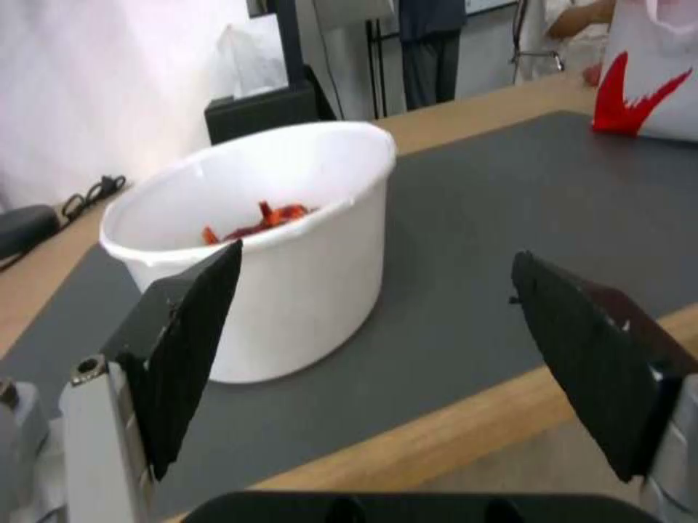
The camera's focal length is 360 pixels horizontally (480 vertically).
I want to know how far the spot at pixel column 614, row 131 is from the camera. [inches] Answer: Roughly 19.4 inches.
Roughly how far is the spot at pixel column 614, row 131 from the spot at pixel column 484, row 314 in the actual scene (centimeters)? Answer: Roughly 39.5 centimeters.
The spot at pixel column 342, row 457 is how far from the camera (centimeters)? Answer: Roughly 19.7 centimeters.
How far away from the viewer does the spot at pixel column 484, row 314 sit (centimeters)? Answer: Roughly 26.0 centimeters.
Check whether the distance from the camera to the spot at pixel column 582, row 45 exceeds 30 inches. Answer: Yes.
